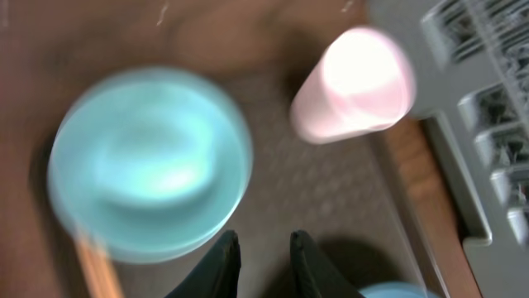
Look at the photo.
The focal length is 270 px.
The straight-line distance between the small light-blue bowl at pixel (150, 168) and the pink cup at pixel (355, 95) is 0.19 m.
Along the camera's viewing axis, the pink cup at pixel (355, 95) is 0.24 m out.
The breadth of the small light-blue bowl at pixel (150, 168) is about 0.12 m.
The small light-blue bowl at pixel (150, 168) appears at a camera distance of 0.22 m.
